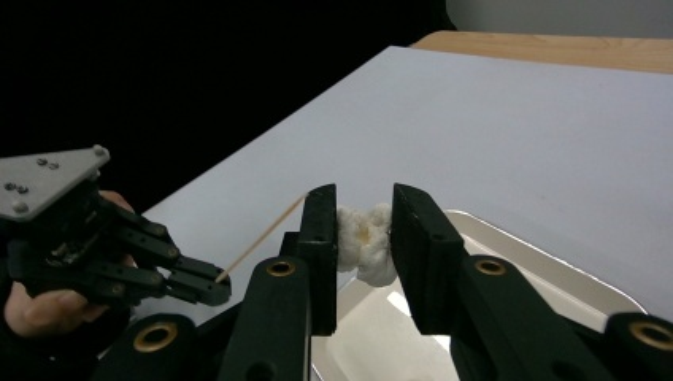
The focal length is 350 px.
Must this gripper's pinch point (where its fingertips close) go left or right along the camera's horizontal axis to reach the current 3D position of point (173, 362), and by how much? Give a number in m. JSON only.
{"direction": "left", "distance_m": 0.033}

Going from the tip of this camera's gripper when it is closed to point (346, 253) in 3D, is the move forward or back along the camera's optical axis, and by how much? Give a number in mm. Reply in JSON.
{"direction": "back", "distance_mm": 24}

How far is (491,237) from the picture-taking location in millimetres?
236

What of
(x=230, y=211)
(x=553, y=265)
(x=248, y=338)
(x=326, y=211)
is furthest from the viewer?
(x=230, y=211)

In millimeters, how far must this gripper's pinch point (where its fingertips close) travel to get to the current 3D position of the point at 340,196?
240

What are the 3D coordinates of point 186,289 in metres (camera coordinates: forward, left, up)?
(0.233, 0.101, -0.067)

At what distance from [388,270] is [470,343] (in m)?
0.03

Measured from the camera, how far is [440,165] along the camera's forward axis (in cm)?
32.7

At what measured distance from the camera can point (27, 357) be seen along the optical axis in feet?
0.77

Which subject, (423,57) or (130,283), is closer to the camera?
(130,283)

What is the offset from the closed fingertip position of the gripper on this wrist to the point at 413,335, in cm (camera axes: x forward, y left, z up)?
(10.6, -4.0, -8.6)

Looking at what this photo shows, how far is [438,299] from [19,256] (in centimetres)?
25.2

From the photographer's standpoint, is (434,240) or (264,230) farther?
(264,230)

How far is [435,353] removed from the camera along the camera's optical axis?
0.674 feet

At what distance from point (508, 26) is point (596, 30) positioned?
26.4 centimetres

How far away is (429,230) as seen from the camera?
75mm

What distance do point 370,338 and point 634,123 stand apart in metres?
0.27

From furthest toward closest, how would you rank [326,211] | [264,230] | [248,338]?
[264,230] > [326,211] > [248,338]

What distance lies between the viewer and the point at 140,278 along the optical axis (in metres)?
0.23

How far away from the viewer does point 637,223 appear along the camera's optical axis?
0.22m

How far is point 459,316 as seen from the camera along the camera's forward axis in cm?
7.1

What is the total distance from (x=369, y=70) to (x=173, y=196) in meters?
0.36

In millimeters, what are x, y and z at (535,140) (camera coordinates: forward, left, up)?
(302, -176, 44)

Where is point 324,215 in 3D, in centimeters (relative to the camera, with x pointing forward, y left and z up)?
(8.7, 0.3, -0.6)

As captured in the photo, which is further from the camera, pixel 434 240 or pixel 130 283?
pixel 130 283

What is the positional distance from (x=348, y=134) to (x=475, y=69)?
0.18m

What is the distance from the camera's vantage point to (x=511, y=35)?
0.49 m
